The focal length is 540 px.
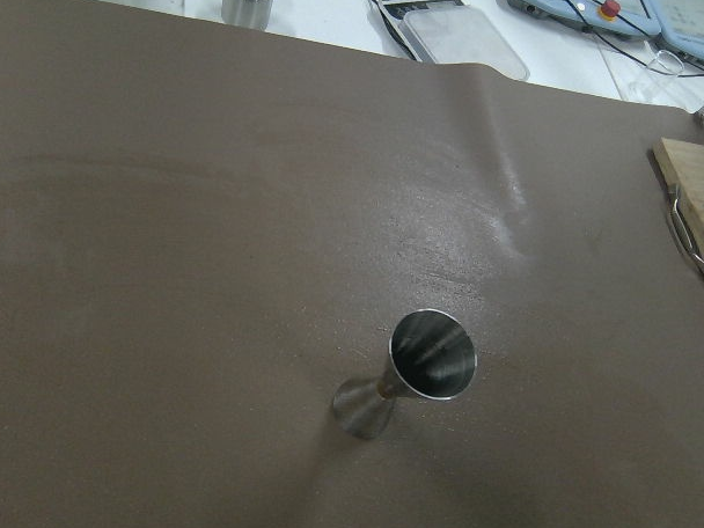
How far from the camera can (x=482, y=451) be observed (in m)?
0.376

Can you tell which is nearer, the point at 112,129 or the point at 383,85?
the point at 112,129

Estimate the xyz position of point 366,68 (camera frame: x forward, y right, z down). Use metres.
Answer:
(0.527, 0.014, -0.191)

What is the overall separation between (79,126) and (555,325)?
15.90 inches

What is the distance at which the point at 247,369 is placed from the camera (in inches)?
13.82

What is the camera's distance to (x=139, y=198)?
385 mm

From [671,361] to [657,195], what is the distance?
198mm

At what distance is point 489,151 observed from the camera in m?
0.526

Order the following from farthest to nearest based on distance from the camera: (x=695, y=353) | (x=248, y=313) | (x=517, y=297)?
(x=695, y=353), (x=517, y=297), (x=248, y=313)

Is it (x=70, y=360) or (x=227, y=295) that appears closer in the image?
(x=70, y=360)

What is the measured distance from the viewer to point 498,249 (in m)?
0.469

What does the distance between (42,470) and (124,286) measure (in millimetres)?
117

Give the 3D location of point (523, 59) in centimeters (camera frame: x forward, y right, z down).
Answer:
(80.3, 25.6, -30.4)

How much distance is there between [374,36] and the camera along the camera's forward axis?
0.718m

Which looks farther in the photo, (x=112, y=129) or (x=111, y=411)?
(x=112, y=129)

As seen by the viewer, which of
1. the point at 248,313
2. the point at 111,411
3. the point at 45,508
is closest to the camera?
the point at 45,508

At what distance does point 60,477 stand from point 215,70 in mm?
336

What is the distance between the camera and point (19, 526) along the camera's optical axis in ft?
0.905

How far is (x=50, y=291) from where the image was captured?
0.336 m

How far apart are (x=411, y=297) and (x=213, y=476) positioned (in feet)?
0.628

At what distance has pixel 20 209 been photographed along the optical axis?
0.355 meters

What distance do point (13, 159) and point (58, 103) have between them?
0.059m

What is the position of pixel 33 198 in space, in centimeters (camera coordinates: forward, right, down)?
(36.0, -21.4, -4.4)
